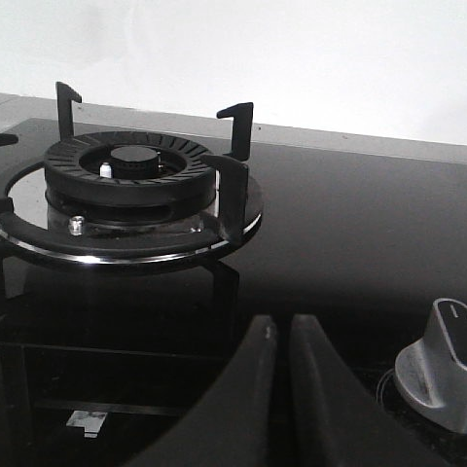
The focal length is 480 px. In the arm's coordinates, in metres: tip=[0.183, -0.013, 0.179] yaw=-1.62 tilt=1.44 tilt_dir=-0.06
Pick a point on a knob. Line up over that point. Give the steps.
Knob: at (450, 365)
Where the gripper would land: below the image
Offset right in the image ≈ 0.066 m
Offset up in the image ≈ 0.043 m
Image right, in the arm's axes = (cos(yaw), sin(yaw)) = (cos(-1.62), sin(-1.62)) = (-0.049, -0.999)
Image up, in the arm's axes = (-sin(yaw), cos(yaw)) = (0.999, -0.049)
Move = offset right * image right + offset up * image up = 0.066 * (-0.049, -0.999) + 0.043 * (0.999, -0.049) = (0.040, -0.068) m
New position = tip + move = (0.183, -0.013) + (0.040, -0.068) = (0.223, -0.081) m
Distance to move = sqrt(0.040^2 + (-0.068)^2) = 0.079 m
Lined up before the move (within 0.02 m)? 0.079 >= 0.02, so no
